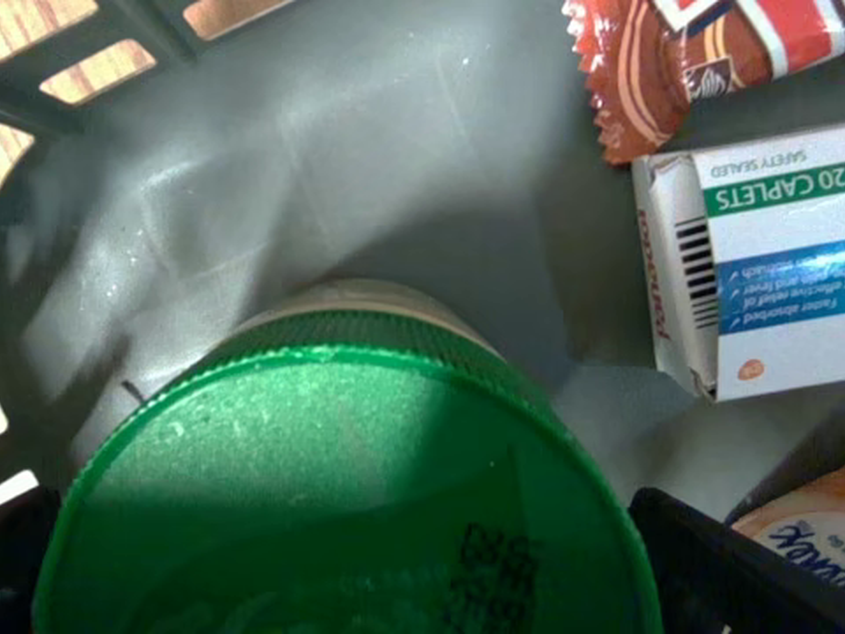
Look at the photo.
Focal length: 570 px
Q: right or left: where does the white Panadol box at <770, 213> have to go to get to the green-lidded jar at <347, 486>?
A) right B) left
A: B
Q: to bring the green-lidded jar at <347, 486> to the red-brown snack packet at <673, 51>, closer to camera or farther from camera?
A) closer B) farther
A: B
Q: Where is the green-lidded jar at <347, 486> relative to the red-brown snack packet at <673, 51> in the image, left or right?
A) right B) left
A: B
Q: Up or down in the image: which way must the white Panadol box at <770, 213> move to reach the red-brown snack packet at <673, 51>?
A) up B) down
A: A
